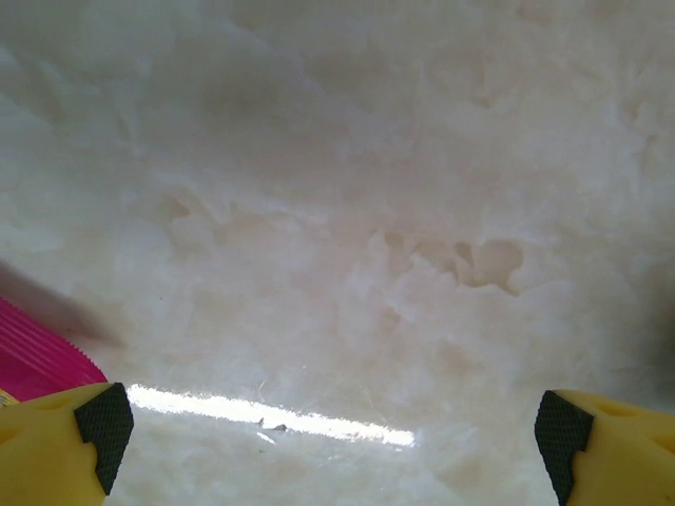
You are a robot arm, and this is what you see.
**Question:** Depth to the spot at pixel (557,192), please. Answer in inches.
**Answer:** 8.2 inches

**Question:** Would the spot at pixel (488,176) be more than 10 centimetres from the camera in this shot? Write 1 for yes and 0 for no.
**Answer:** 1

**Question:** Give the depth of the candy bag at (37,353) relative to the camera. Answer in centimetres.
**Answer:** 14.4 centimetres

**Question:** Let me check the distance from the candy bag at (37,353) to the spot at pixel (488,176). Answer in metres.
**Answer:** 0.200 metres

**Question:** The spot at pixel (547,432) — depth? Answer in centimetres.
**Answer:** 9.1 centimetres

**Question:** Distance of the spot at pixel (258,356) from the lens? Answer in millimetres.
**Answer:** 185 millimetres

